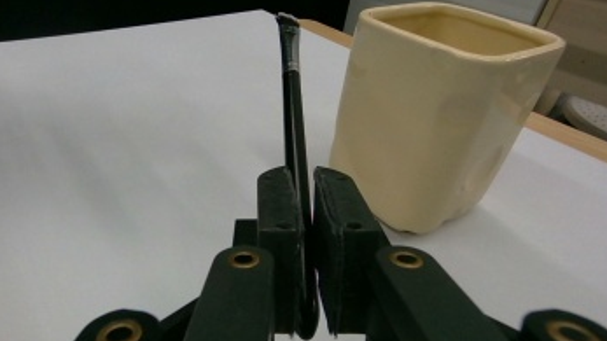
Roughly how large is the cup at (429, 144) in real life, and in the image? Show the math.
Real span ≈ 13.3 cm
Endpoints: (405, 230), (468, 9)
Span in the image = √((468 − 405)² + (230 − 9)²) = 230 px
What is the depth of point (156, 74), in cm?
38.3
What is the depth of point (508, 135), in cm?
19.7
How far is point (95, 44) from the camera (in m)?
0.438
